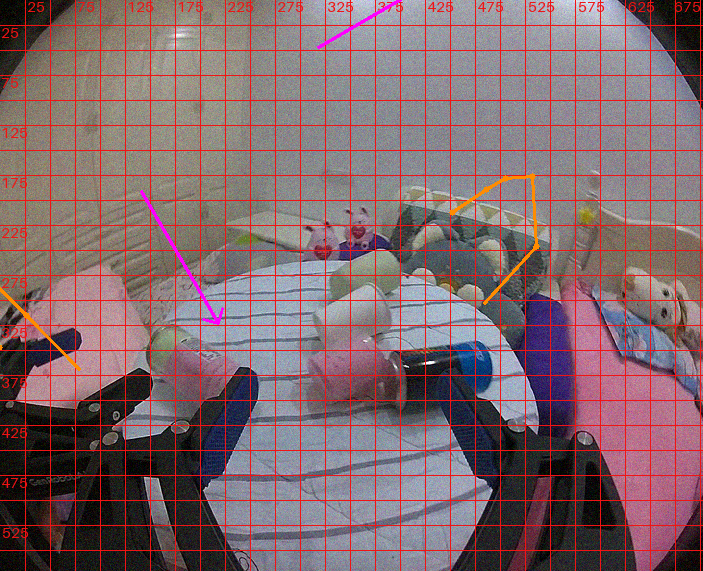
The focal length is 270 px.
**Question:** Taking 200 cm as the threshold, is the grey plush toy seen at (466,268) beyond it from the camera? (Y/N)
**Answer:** N

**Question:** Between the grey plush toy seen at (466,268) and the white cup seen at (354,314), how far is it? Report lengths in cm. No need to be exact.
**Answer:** About 69 cm apart.

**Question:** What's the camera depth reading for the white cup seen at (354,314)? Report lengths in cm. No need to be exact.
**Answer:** Its depth is about 35 cm.

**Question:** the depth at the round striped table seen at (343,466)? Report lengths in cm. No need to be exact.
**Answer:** It's 22 cm away.

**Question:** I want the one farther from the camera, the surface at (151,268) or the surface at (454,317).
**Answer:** Looks like the surface at (151,268).

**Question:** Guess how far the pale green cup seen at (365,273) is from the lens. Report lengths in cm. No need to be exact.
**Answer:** 43 cm or so.

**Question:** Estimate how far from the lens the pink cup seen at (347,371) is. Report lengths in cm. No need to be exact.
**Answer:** Approximately 27 cm.

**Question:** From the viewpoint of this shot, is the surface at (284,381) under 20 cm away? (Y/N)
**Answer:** N

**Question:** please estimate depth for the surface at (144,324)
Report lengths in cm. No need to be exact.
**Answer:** It's about 101 cm away.

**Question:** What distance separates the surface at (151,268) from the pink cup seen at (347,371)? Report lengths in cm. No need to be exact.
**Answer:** Around 195 cm.

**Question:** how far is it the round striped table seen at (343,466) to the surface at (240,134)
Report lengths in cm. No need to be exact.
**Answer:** They're about 229 cm apart.

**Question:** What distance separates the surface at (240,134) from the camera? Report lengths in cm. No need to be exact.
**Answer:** About 175 cm from the camera.

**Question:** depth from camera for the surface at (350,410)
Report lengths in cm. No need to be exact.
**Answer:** Its depth is about 28 cm.

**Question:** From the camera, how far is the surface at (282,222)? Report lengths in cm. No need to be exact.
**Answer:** Its depth is about 165 cm.

